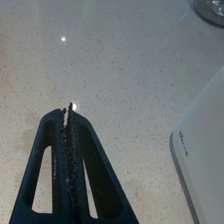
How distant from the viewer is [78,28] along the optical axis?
1.794 ft

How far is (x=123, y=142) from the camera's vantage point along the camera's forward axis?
0.432 meters

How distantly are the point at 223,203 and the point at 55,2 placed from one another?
0.434 meters

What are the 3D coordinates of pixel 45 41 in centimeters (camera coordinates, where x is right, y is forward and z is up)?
(-11.0, 51.3, 11.7)

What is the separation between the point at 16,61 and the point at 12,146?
15.3cm

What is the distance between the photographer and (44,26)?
0.533m

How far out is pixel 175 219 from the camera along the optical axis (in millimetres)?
386

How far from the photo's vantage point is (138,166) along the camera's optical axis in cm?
41.5

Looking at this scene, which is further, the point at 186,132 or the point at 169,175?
the point at 169,175

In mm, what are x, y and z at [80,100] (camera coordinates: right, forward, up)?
(-46, 457, 16)

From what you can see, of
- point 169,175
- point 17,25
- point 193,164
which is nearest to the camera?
point 193,164

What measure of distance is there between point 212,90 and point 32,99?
229 millimetres

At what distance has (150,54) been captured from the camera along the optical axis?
546mm

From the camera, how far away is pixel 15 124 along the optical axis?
406mm

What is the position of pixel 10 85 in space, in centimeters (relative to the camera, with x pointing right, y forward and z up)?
(-14.9, 44.1, 3.9)

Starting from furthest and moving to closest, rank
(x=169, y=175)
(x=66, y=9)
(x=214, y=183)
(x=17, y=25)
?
(x=66, y=9) > (x=17, y=25) > (x=169, y=175) > (x=214, y=183)

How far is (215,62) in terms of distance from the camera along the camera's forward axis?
0.569 metres

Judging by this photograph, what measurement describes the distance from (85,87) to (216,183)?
0.223 meters

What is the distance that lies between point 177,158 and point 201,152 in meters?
0.055

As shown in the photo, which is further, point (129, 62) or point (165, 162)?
point (129, 62)

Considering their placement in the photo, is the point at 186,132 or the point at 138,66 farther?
the point at 138,66

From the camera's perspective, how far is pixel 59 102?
446 mm

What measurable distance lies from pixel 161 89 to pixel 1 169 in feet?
0.885
